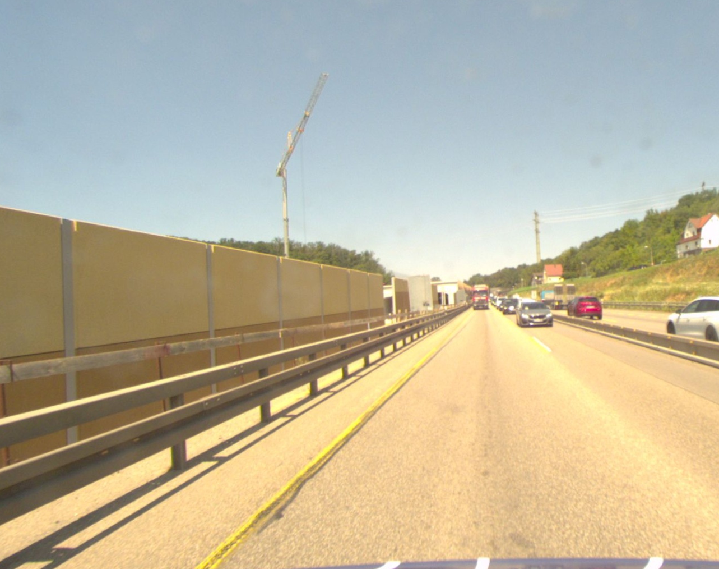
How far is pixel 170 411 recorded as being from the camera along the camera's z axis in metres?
5.38

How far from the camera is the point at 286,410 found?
881cm

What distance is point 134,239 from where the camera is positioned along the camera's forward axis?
1321cm

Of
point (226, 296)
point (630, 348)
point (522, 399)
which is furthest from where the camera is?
point (226, 296)

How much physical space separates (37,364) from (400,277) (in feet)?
124

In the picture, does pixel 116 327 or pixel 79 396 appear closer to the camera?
pixel 79 396

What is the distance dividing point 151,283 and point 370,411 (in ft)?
25.0

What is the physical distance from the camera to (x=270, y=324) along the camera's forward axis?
19.8m

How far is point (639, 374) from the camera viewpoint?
9.49 meters

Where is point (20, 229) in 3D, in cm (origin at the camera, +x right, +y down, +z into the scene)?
(-549, -90, 1047)

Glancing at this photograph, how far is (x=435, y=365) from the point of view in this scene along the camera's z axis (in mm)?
13450

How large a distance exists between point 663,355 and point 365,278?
937 inches

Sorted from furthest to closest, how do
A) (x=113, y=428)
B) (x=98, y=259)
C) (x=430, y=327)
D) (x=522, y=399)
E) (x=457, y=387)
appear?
(x=430, y=327) > (x=98, y=259) > (x=457, y=387) > (x=522, y=399) > (x=113, y=428)

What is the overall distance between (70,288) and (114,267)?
1198mm

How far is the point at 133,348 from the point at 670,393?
1129 centimetres

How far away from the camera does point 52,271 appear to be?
11.0m

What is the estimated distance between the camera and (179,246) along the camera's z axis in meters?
14.8

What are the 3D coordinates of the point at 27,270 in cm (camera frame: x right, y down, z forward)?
(-542, -20, 1053)

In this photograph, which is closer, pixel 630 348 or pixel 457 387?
pixel 457 387

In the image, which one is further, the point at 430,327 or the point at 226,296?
the point at 430,327

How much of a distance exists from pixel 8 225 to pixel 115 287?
256 cm

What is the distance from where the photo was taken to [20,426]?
33.2ft

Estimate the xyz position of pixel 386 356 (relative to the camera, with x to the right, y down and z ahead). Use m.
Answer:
(1.07, 2.29, 16.51)
